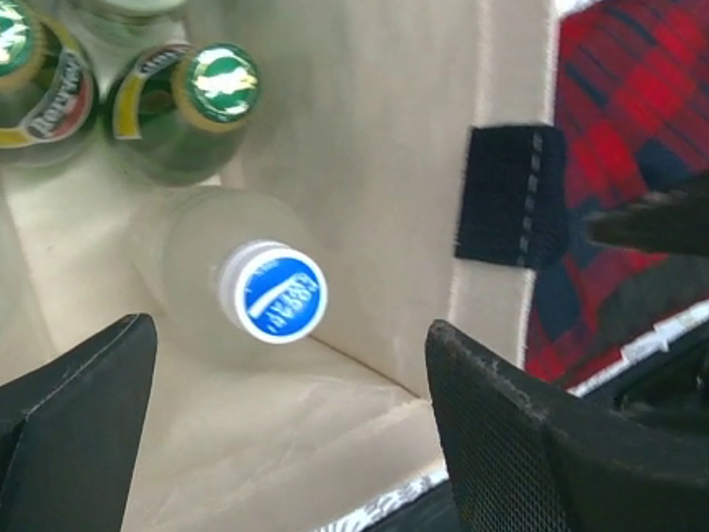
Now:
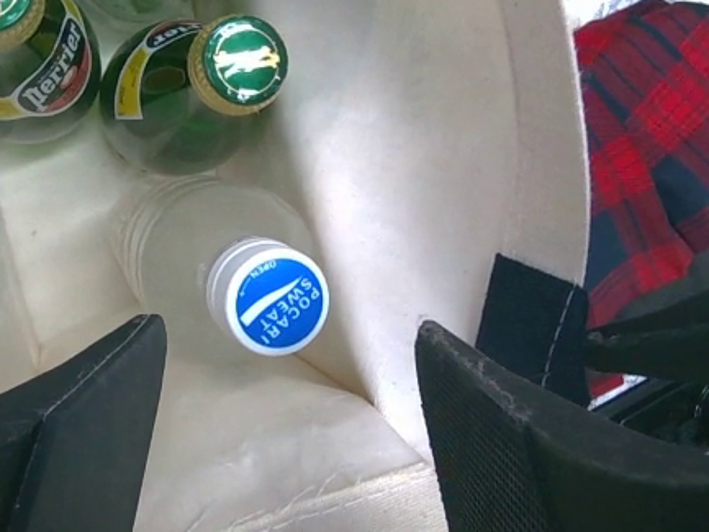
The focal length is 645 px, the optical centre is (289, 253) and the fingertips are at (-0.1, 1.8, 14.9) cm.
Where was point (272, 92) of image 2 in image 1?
[252, 110]
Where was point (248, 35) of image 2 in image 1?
[224, 60]
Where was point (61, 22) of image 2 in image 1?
[59, 57]
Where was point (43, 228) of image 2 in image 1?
[59, 243]
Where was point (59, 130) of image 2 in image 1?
[66, 152]
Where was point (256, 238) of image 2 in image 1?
[258, 240]
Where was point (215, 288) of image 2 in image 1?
[224, 288]
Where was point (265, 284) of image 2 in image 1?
[268, 281]
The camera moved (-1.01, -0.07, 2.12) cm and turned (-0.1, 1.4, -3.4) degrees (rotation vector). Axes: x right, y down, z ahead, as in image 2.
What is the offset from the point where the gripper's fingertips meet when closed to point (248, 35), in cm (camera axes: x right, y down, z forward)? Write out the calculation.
In image 1: (224, 60)
Lens distortion: small
Corrected for the turn = (224, 60) rotated by (0.1, -1.4, 3.4) degrees = (220, 54)
Parallax in x = 220 − 248 = -28 px
Pixels from centre = 220 − 289 = -69 px
Depth = (focal length × move right − pixels from centre × move ahead) ÷ parallax = (645 × (-1.01) − (-69) × 2.12) ÷ (-28) = (-651.45 − (-146.28)) ÷ (-28) = -505.17 ÷ (-28) = 18.0 cm
Right of the camera = (x − centre x) × depth ÷ focal length = (248 − 289) × 18.0 ÷ 645 = -1.1 cm
Down from the camera = (y − centre y) × depth ÷ focal length = (35 − 253) × 18.0 ÷ 645 = -6.1 cm
From the fingertips = (right, down, depth) − fingertips = (-1.1, -6.1, 18.0) − (-0.1, 1.8, 14.9) = (-1.0, -7.9, 3.1) cm
Between the fingers? no
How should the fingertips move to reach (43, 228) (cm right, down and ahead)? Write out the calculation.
In image 1: (59, 243)
Lens distortion: small
Corrected for the turn = (59, 243) rotated by (0.1, -1.4, 3.4) degrees = (42, 228)
Parallax in x = 42 − 43 = -1 px, too small to triangulate
Depth by eye ≈ 34.2 cm
Right of the camera ≈ -13.2 cm
Down from the camera ≈ -1.3 cm
From the fingertips = (right, down, depth) − fingertips = (-13.2, -1.3, 34.2) − (-0.1, 1.8, 14.9) = (-13.1, -3.1, 19.3) cm
Between the fingers? no
